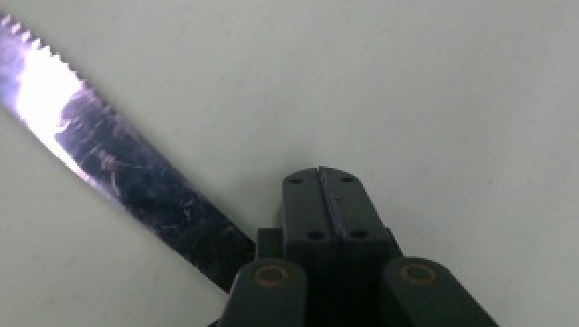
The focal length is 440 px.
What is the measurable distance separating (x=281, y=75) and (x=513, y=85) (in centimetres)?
7.1

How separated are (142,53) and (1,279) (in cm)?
6.3

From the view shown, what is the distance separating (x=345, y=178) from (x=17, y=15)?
0.09 metres

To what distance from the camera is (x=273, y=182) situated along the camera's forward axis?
0.12 metres

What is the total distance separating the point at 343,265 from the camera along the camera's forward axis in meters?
0.07

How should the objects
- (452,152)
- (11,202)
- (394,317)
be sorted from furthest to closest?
(452,152), (11,202), (394,317)

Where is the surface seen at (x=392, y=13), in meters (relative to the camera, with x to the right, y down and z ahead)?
(0.029, -0.042, 0.125)

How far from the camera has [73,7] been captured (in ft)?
0.35

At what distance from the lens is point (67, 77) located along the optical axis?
0.341 feet

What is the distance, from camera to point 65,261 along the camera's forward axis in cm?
10.3

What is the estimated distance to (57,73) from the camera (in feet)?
0.34

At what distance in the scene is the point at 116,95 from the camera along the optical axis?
0.11 meters

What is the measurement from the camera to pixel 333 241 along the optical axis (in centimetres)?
7.5

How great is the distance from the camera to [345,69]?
0.12 m

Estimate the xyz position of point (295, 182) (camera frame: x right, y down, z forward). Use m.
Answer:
(0.001, 0.005, 0.107)

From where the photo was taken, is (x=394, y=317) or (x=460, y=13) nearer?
(x=394, y=317)

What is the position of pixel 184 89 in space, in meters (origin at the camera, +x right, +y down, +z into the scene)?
(-0.027, -0.019, 0.111)

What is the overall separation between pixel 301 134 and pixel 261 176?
0.052ft

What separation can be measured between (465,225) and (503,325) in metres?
0.03

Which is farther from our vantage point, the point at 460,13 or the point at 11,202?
the point at 460,13

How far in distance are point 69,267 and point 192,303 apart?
33 mm

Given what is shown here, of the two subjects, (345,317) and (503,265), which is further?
(503,265)

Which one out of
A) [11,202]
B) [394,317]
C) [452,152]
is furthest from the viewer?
[452,152]
